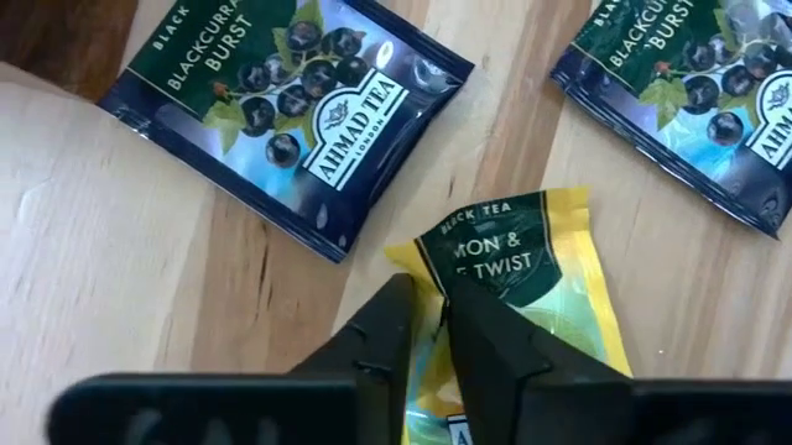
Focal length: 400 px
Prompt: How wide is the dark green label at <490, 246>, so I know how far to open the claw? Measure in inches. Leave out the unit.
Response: 1.0

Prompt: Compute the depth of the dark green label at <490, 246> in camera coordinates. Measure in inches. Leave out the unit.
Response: 3.3

